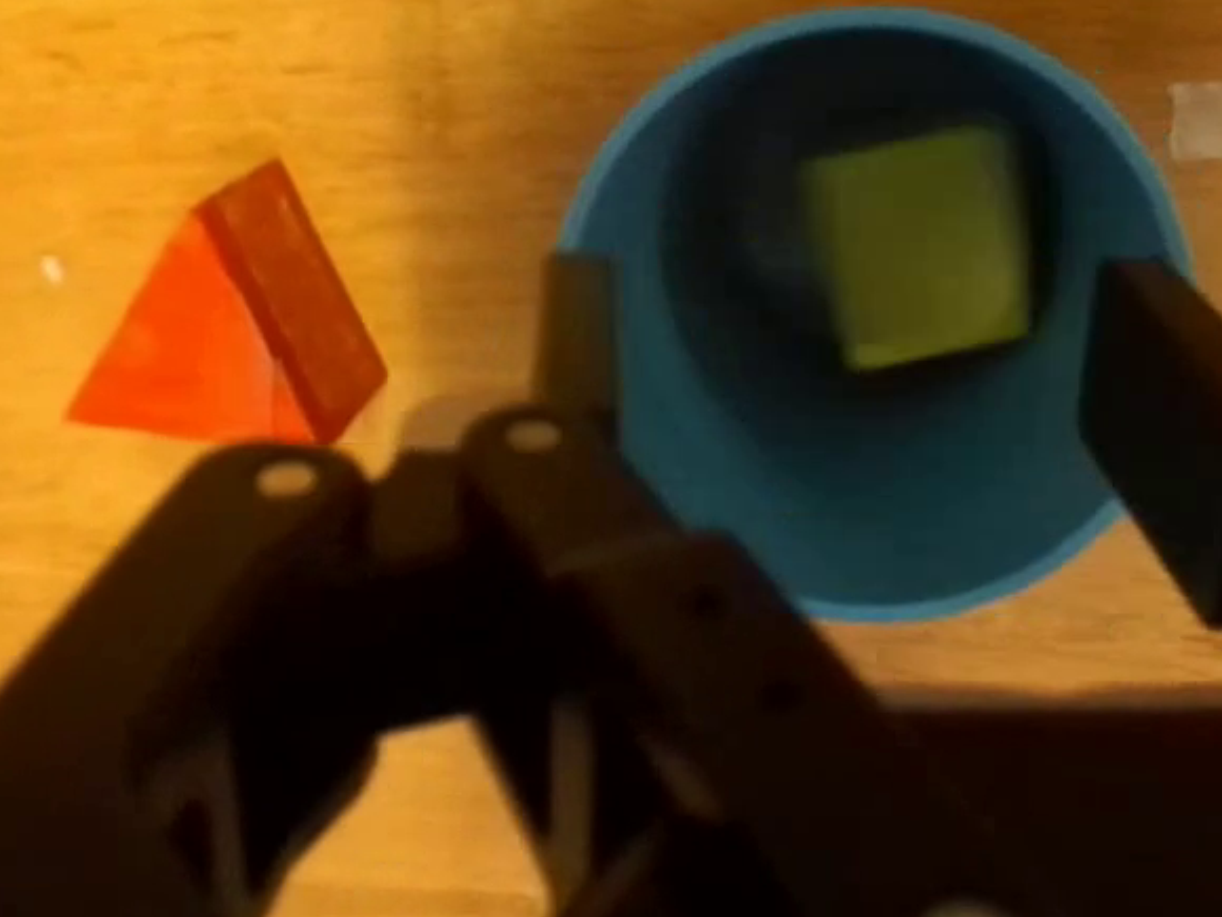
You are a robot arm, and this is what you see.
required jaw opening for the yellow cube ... 35 mm
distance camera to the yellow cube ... 250 mm
